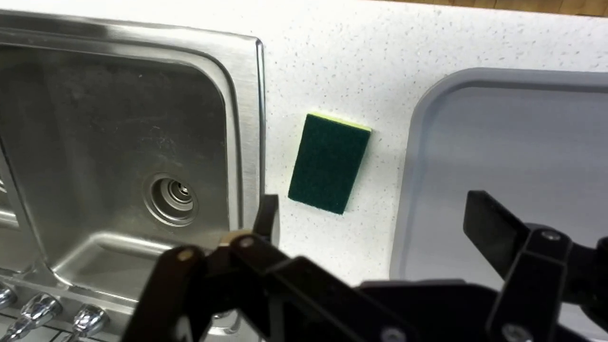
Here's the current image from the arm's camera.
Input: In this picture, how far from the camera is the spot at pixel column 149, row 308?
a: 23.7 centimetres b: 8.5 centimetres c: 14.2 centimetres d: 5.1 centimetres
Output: b: 8.5 centimetres
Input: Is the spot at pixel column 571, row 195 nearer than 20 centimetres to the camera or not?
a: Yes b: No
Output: b: No
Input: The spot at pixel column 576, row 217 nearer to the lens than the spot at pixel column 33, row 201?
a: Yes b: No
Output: a: Yes
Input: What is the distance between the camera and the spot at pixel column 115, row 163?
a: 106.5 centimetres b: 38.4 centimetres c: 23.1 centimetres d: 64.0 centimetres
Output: d: 64.0 centimetres
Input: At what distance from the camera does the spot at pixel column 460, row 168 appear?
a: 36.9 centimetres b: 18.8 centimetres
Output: a: 36.9 centimetres
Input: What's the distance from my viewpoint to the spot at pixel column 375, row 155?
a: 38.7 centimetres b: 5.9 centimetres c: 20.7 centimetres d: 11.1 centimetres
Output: a: 38.7 centimetres
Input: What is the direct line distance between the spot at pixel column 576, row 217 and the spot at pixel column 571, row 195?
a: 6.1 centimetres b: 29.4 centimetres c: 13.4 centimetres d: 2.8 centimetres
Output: d: 2.8 centimetres
